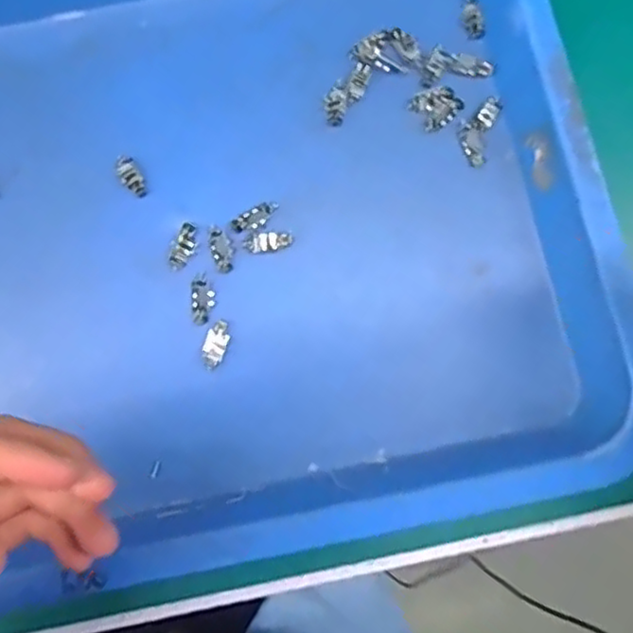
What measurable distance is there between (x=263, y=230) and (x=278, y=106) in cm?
7.5

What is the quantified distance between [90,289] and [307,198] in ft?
0.43

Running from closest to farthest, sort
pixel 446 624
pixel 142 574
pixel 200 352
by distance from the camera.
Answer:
pixel 142 574 < pixel 200 352 < pixel 446 624

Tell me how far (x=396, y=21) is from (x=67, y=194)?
21.9cm

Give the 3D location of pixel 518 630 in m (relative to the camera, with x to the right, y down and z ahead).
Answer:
(0.306, 0.475, 1.109)

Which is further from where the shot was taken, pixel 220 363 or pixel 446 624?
pixel 446 624

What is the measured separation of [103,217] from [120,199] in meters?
0.01

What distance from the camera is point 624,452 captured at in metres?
0.34

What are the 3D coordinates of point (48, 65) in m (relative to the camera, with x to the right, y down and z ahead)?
(-0.159, -0.149, 0.371)

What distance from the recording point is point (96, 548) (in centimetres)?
25.3

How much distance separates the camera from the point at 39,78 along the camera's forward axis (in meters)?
0.37

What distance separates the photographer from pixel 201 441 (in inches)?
14.22

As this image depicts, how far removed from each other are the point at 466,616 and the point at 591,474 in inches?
36.04

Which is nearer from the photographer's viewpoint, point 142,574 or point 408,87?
point 142,574

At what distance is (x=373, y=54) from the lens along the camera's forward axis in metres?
0.38

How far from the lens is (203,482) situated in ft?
1.18

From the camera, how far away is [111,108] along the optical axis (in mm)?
369

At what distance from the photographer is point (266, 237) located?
0.36 m

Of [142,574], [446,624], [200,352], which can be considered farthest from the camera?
[446,624]

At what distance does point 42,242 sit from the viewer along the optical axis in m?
0.36

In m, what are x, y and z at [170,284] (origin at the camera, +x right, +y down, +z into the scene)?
(-0.080, -0.018, 0.360)

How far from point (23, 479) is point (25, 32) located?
27.8cm

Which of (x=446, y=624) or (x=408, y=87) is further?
(x=446, y=624)
